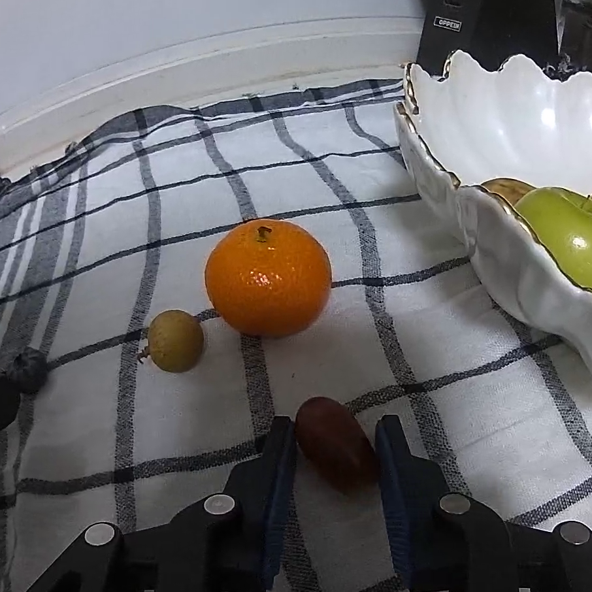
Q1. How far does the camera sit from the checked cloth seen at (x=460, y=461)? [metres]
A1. approx. 0.12 metres

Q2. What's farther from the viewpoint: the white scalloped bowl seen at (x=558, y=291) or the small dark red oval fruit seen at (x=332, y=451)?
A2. the small dark red oval fruit

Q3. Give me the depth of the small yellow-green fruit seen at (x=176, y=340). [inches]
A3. approx. 5 inches

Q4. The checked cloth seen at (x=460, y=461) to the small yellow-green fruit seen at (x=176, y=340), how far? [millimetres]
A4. approx. 108 millimetres

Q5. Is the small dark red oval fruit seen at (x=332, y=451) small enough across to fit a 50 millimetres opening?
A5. yep

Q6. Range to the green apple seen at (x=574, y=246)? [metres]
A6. approx. 0.11 metres

